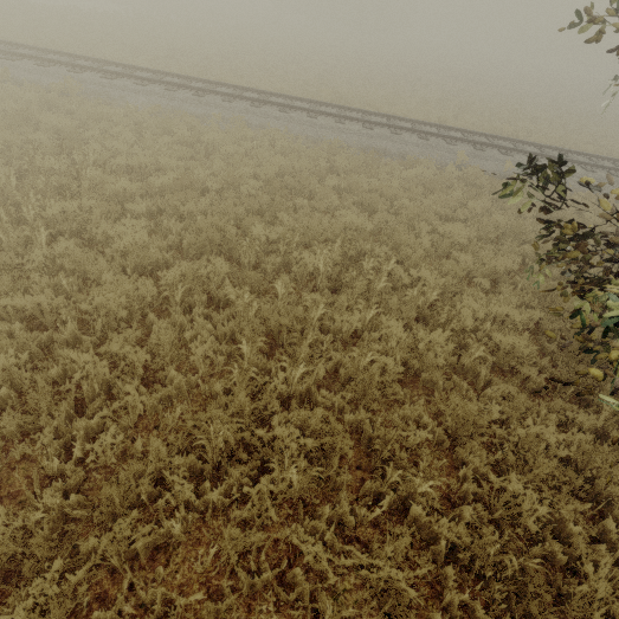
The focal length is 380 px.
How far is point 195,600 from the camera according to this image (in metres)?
3.54

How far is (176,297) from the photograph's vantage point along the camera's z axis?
5616mm

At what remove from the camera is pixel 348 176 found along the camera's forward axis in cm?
1043

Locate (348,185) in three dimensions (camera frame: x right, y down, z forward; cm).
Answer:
(111, -356, 1064)

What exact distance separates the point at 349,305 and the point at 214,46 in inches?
1017

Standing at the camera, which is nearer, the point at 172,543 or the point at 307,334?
the point at 172,543

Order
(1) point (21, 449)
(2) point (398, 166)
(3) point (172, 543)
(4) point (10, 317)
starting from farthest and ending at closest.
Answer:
(2) point (398, 166) → (4) point (10, 317) → (1) point (21, 449) → (3) point (172, 543)

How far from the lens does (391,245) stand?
8.23m

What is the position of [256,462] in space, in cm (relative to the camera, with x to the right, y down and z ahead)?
(-59, 166, 425)

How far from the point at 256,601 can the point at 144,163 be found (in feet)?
31.3

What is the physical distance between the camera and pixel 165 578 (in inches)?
141

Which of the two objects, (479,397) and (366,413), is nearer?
(366,413)

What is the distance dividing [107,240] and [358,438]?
17.9 feet

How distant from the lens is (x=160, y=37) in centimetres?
2392

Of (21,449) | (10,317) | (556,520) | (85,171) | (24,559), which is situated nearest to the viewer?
(24,559)

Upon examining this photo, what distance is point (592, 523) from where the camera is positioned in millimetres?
4752

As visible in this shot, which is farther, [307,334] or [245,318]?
[245,318]

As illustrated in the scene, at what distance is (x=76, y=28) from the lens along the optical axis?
20823 millimetres

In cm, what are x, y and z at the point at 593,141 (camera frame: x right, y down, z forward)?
(1563, -930, 2073)

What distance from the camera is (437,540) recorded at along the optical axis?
4181 mm

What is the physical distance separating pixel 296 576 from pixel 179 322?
354 cm

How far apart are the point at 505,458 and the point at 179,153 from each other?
1023cm

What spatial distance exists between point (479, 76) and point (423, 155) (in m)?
30.3
